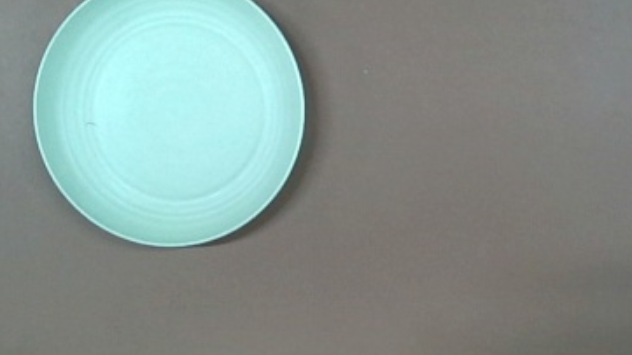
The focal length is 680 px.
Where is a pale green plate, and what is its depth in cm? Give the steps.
Pixel: (170, 98)
Edge pixels: (34, 109), (303, 109)
Span in pixels = 303 − 34 = 269 px
True span ≈ 22.6 cm
Depth = focal length × true span ÷ span in pixels = 680 × 22.6 ÷ 269 = 57.1 cm
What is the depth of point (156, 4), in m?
0.567
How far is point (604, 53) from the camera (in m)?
0.563
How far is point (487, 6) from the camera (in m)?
0.566
